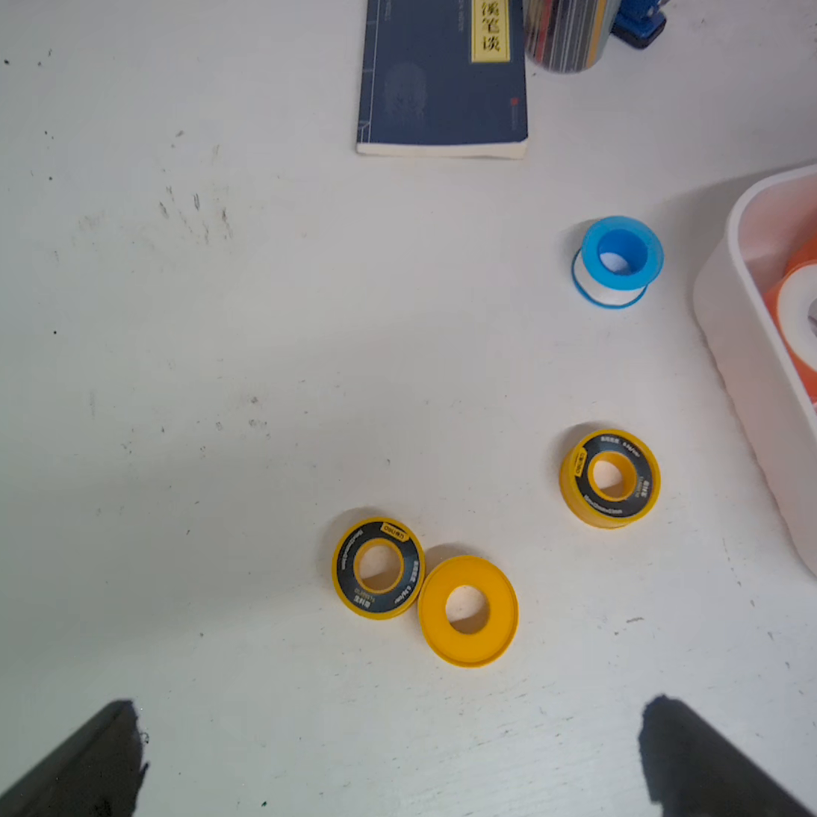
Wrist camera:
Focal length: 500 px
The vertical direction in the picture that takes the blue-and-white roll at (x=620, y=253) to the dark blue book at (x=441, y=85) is up.
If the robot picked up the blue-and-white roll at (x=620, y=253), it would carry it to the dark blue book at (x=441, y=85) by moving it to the left in the frame.
